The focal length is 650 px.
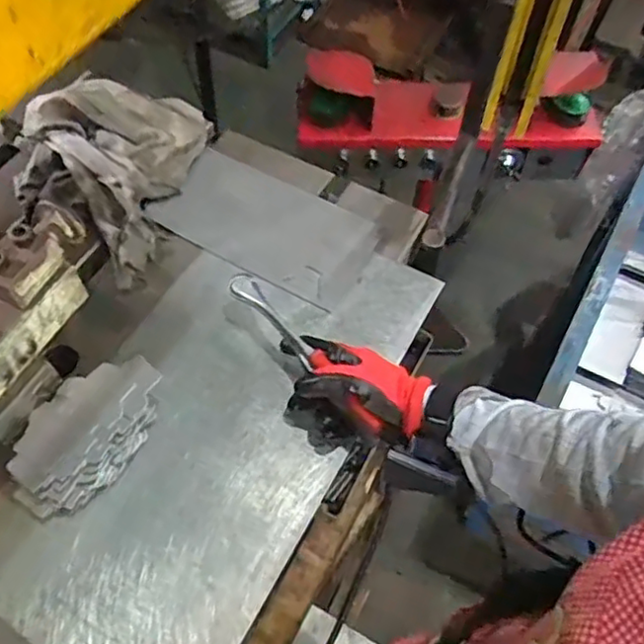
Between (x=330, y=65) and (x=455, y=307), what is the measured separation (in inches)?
36.85

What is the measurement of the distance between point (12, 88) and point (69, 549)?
428 mm

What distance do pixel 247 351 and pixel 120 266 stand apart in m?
0.174

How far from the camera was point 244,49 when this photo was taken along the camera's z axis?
2.704 metres

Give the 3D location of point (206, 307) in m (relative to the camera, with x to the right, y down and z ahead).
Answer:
(-0.124, -0.015, 0.698)

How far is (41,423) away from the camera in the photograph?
1.898 feet

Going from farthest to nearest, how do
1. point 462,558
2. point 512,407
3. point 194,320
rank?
1. point 462,558
2. point 194,320
3. point 512,407

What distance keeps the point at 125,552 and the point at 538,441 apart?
365 millimetres

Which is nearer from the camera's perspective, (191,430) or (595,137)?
(191,430)

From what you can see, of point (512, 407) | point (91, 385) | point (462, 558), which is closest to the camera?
point (512, 407)

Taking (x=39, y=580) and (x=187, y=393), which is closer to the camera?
(x=39, y=580)

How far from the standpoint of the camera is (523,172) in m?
1.338

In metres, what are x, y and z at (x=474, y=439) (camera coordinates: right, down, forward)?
(0.122, 0.093, 0.517)

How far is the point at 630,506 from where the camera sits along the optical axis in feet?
1.453

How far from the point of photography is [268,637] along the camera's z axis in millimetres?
1234

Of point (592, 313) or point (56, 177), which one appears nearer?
point (56, 177)

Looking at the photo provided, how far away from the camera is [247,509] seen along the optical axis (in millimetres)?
593

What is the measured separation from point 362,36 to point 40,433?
8.073 feet

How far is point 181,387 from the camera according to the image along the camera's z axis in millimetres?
650

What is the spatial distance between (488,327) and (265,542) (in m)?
1.432

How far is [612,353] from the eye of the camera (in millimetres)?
1591

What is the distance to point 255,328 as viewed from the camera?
27.27 inches

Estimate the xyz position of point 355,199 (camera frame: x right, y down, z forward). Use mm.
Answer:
(41, -154, 813)
